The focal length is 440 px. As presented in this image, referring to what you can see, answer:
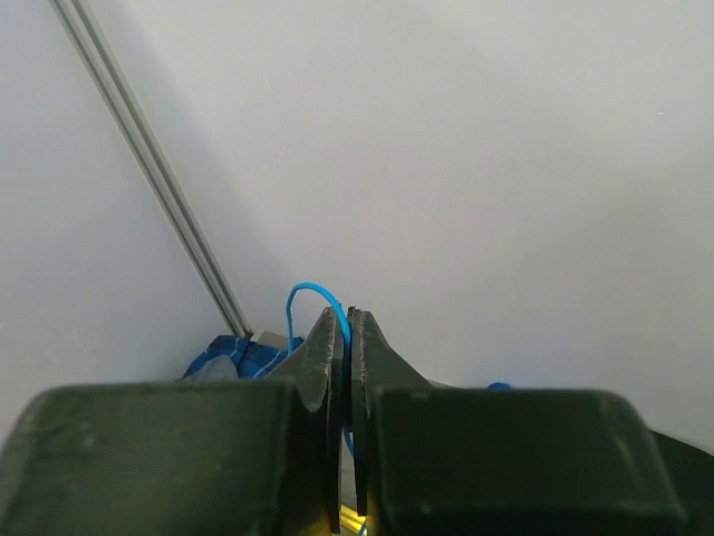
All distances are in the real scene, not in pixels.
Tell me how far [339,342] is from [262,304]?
73.1 cm

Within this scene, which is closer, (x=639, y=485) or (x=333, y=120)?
(x=639, y=485)

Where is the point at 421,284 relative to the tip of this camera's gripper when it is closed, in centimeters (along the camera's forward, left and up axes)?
(42.8, -8.5, -0.4)

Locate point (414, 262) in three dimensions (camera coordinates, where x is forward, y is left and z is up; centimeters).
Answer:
(55.8, -7.1, 0.6)

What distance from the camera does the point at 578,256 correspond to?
0.442 metres

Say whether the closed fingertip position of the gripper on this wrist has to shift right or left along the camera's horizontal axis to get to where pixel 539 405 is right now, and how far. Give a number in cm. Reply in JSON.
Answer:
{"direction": "right", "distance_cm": 1.7}

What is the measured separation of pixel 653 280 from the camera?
419mm

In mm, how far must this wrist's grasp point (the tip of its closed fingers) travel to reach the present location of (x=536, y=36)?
311

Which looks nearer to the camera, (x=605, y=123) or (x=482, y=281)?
(x=605, y=123)

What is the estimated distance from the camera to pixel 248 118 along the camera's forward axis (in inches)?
21.15

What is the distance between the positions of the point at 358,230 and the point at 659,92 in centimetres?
34.5

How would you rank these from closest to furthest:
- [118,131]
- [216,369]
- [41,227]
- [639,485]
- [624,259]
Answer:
[639,485]
[624,259]
[41,227]
[118,131]
[216,369]

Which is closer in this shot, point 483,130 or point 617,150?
point 617,150

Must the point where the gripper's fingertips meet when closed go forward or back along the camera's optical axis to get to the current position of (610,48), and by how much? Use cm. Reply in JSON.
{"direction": "forward", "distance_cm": 17.2}

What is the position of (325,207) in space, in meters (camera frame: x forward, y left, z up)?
(0.572, 0.044, 0.079)

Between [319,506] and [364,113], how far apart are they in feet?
1.432

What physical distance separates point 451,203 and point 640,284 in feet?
0.667

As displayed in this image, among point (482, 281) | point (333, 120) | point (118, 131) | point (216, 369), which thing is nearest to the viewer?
point (333, 120)

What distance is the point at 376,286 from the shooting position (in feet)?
2.051

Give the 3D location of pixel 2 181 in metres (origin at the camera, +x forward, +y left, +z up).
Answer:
(0.518, 0.426, 0.103)

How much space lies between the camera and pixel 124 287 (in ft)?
2.212

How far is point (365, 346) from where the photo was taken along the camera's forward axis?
0.104 metres

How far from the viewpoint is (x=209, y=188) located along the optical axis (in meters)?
0.665

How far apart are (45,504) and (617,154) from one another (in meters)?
0.426

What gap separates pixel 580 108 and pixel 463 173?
12.1 cm

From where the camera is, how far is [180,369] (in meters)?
0.795

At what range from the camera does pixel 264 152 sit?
560 mm
